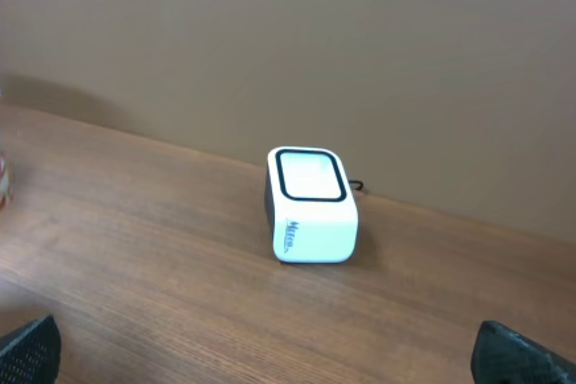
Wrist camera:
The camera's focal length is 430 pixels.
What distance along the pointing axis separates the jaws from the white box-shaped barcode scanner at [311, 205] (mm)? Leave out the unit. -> 326
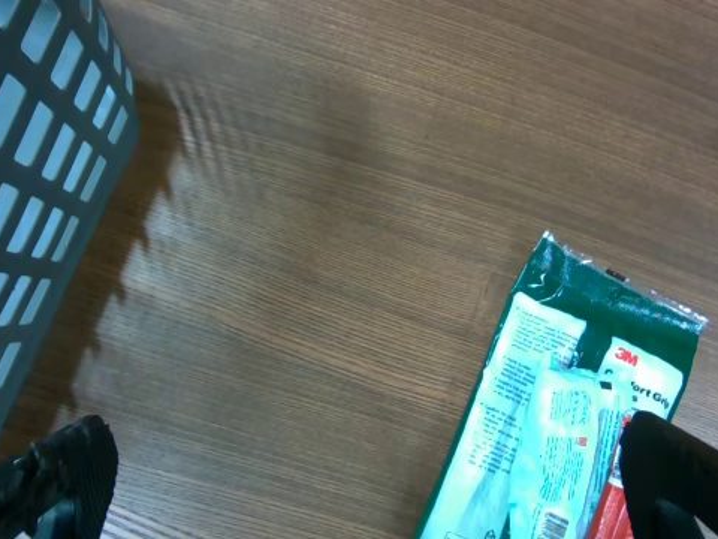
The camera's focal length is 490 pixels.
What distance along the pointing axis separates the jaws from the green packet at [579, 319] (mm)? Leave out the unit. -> 206
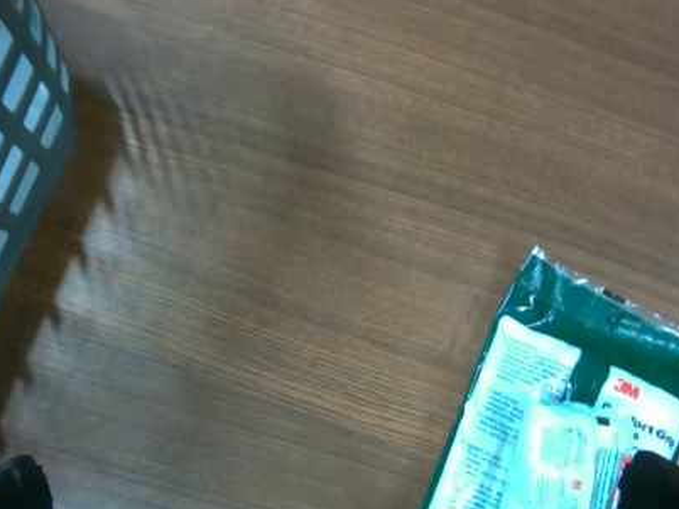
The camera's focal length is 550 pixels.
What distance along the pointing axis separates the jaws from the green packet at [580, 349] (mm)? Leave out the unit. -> 206
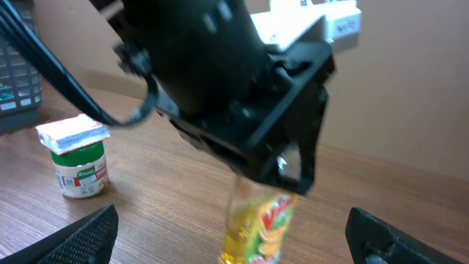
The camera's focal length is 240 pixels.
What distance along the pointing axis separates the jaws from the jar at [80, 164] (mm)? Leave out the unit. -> 208
